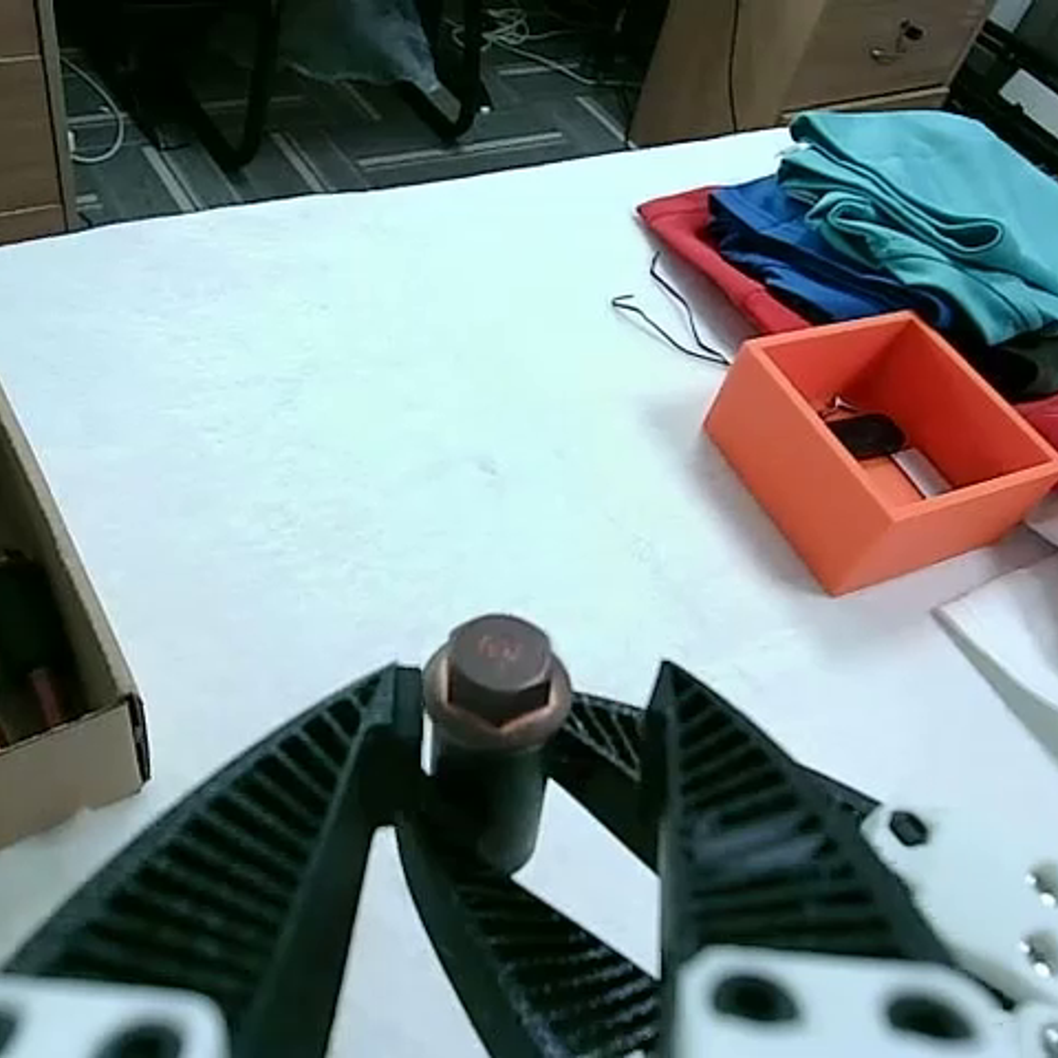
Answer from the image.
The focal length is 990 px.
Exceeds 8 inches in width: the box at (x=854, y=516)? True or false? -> false
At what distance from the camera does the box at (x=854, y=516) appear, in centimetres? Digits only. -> 39.5
